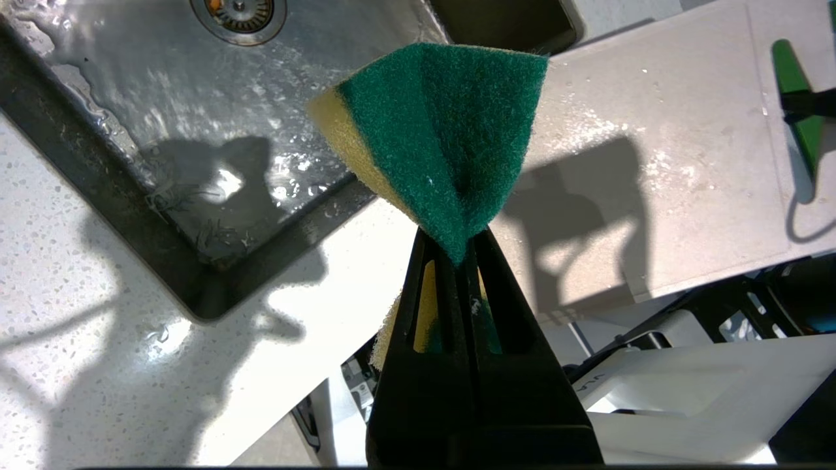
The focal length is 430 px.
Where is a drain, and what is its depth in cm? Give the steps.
Position in the image: (245, 21)
Edge pixels: (201, 22), (283, 22)
Size in pixels = 283 - 201 = 82 px
True size ~ 8.7 cm
Distance = focal length * true size / size in pixels = 430 * 8.7 / 82 = 45.6 cm
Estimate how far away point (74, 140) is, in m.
0.377
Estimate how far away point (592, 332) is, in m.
0.873
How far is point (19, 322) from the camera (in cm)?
29.7
